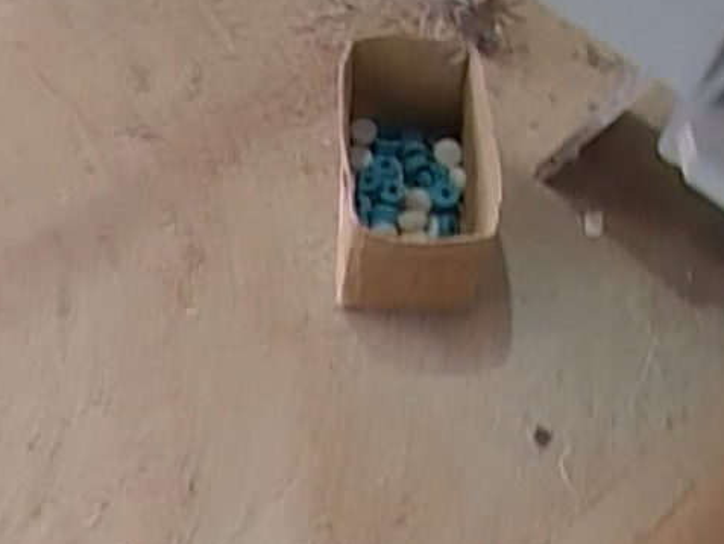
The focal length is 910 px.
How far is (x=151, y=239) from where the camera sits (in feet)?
3.579

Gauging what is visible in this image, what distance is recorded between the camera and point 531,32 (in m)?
1.369

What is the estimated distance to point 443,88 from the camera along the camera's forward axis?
1.128 metres

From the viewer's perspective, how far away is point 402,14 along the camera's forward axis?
1388 mm

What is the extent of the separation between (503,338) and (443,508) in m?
0.207

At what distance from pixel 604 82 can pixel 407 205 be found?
0.403 m

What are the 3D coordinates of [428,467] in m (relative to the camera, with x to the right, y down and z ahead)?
(0.072, 0.209, 0.981)

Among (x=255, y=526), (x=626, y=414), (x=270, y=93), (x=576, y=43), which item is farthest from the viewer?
(x=576, y=43)

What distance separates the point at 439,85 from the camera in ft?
3.697

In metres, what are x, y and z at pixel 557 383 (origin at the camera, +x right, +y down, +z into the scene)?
(0.222, 0.126, 1.037)

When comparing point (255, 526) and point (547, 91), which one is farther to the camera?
point (547, 91)

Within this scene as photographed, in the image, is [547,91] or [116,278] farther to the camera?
[547,91]

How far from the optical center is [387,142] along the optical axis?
1.175 m

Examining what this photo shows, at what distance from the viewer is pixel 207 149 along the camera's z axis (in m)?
1.178

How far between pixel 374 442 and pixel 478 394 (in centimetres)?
13.1

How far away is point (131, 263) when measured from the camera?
3.533 feet

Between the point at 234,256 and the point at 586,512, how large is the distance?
0.491 m

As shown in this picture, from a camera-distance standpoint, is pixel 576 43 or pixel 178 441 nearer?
pixel 178 441

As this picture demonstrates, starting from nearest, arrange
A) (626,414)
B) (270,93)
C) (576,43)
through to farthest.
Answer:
(626,414) < (270,93) < (576,43)

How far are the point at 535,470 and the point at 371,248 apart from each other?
0.299 meters

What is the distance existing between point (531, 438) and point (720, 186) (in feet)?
2.016

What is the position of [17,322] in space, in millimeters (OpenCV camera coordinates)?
(-390, 58, 1029)

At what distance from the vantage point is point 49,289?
1053mm
